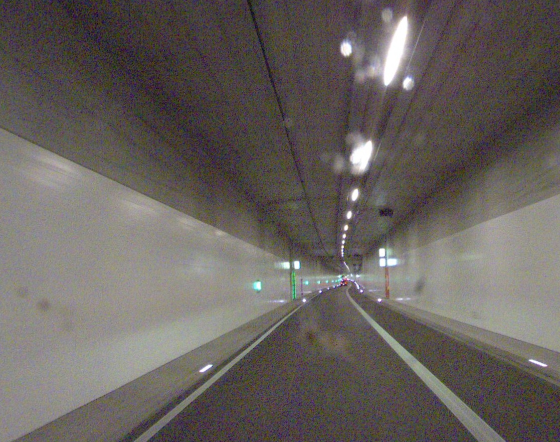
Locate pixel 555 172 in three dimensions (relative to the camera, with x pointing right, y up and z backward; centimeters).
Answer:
(528, 92, -894)

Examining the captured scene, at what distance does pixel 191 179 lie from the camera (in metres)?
11.7

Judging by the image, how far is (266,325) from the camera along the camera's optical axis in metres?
17.2

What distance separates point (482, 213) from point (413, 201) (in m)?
7.78

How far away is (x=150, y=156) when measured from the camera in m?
9.12

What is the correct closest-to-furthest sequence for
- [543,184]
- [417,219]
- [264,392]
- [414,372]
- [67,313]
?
[67,313]
[264,392]
[414,372]
[543,184]
[417,219]

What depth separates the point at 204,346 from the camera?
1166 cm

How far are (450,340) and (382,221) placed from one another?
16.5m

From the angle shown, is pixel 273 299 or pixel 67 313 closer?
pixel 67 313

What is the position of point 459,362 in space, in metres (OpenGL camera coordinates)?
(3.39, -2.63, -8.63)

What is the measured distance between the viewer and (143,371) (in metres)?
8.06

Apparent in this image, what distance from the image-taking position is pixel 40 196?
5.70 metres

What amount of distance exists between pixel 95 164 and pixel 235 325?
969cm

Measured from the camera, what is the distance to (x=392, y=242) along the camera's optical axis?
33.1 m

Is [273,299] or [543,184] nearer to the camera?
[543,184]

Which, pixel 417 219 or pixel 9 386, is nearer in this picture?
pixel 9 386

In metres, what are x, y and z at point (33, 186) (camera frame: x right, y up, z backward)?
(-2.63, 0.34, -5.57)

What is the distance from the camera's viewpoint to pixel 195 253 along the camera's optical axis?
11646 millimetres

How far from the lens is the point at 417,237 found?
77.1 ft

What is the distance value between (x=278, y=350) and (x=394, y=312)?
14.4 metres

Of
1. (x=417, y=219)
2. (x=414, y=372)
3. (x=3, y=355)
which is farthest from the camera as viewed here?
(x=417, y=219)

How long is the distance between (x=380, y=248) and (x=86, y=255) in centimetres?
3757

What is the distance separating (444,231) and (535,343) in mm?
8596
